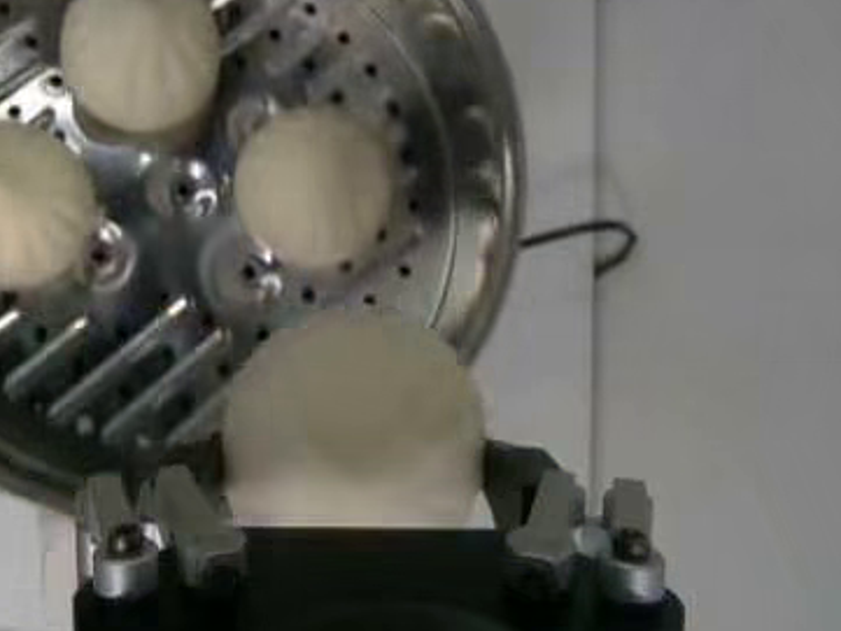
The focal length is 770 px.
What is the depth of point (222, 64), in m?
0.394
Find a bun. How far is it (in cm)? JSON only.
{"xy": [348, 427], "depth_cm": 22.5}
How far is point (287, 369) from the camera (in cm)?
23.4
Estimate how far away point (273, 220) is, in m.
0.355
